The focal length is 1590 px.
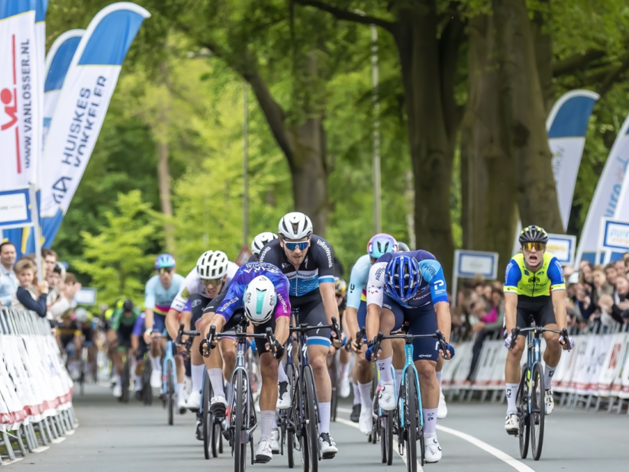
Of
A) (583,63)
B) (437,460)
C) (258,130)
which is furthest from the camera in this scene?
(258,130)

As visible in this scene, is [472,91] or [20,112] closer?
[20,112]

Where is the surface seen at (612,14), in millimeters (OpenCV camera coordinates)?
(5517, -4106, 29579)

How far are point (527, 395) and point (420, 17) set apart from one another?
71.7 feet

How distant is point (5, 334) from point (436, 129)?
69.9 ft

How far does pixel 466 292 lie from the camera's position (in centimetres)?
3121

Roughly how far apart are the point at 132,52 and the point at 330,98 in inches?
265

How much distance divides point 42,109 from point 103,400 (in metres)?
10.8

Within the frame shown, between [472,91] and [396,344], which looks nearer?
[396,344]

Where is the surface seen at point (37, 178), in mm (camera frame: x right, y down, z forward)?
(-3814, -795, 21813)

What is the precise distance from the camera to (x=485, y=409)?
24578mm

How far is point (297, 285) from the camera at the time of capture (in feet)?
43.1

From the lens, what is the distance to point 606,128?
40.6 m

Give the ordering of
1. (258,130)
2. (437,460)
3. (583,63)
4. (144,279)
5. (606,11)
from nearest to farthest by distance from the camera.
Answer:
(437,460)
(606,11)
(583,63)
(258,130)
(144,279)

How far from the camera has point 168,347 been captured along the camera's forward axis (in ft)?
68.0

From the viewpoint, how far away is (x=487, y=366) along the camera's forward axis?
29.1 m

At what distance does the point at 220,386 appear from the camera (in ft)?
46.9

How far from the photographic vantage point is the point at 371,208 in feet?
233

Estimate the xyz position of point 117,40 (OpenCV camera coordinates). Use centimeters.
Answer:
(-308, -306, 2474)

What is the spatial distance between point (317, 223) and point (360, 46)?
16.1ft

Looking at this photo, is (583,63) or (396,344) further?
(583,63)

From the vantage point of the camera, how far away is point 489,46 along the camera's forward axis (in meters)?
31.6

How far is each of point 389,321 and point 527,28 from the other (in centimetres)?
1759
